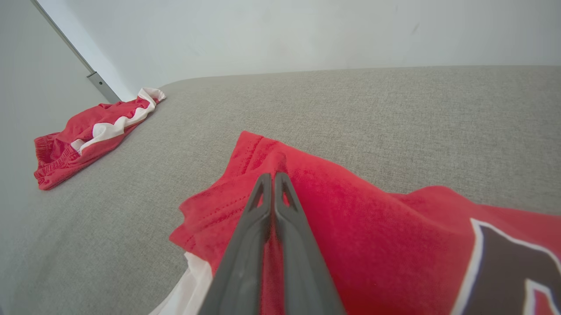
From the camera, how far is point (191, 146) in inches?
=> 10.2
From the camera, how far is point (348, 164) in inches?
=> 6.9
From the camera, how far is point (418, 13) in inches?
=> 13.9
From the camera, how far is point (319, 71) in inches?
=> 13.3
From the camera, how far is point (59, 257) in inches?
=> 8.5
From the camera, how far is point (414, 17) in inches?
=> 14.2
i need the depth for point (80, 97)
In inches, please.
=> 34.2
